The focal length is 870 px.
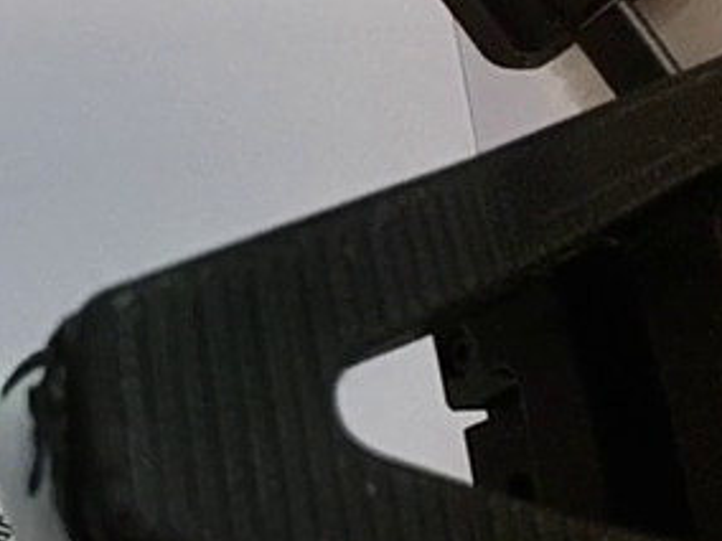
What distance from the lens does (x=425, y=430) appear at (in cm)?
94.6

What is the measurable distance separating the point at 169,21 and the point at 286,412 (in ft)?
2.36

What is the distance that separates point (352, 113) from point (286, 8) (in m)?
0.13

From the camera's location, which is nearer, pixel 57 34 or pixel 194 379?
pixel 194 379

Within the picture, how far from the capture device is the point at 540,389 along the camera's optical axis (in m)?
0.10

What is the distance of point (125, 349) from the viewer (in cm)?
4.7

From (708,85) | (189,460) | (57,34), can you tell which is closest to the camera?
(189,460)

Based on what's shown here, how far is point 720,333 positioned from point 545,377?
0.080ft

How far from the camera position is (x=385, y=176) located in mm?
905

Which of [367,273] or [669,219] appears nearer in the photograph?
[367,273]

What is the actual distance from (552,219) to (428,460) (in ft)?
2.98

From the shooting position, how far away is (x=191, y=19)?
28.92 inches

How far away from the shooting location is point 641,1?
129mm

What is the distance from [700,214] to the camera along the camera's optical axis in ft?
0.27

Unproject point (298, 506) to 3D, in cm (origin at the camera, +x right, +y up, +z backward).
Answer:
(-0.3, -1.3, -4.8)

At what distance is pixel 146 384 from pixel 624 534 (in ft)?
0.11

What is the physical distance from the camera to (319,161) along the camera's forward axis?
837 mm

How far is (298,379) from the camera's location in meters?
0.05

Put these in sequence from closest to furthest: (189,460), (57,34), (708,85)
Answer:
(189,460) → (708,85) → (57,34)

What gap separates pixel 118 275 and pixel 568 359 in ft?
2.04

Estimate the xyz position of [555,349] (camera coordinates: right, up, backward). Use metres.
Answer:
(0.023, -0.009, -0.099)

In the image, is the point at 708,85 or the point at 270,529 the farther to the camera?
the point at 708,85

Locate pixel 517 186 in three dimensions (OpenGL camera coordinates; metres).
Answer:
(0.012, 0.006, -0.066)
